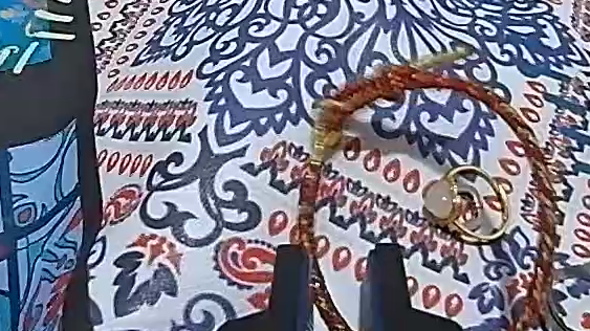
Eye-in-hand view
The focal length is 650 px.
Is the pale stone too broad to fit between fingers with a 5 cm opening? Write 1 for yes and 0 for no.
0
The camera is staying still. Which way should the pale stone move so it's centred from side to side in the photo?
Left.
